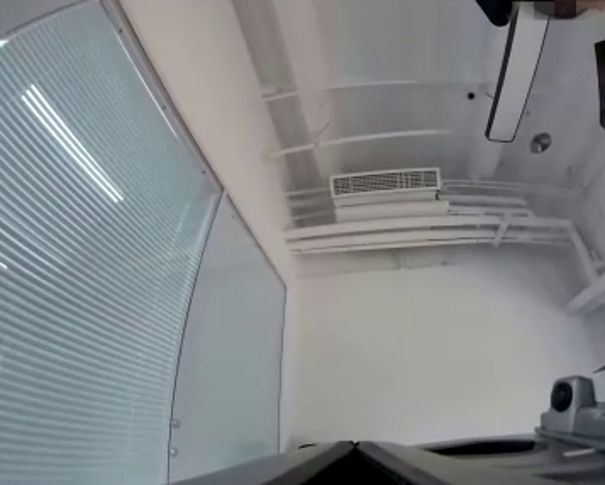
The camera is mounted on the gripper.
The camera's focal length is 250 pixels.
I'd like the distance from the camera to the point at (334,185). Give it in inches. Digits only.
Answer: 81.7
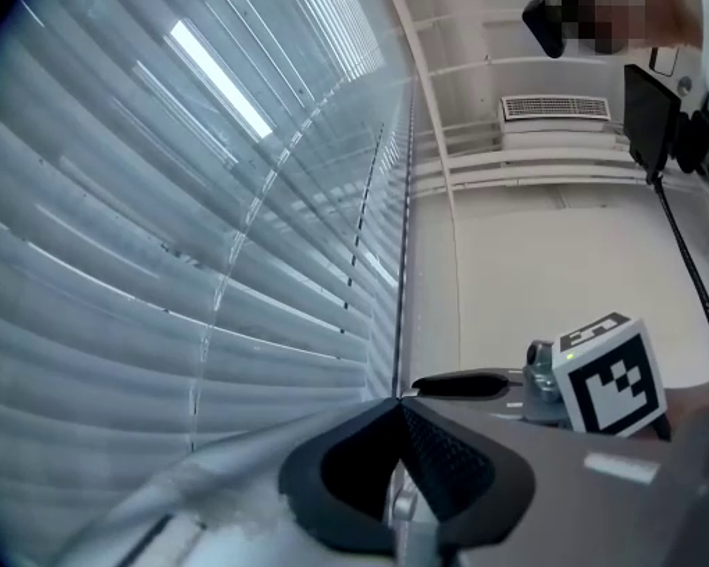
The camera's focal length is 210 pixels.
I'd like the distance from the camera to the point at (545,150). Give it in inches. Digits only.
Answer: 39.2
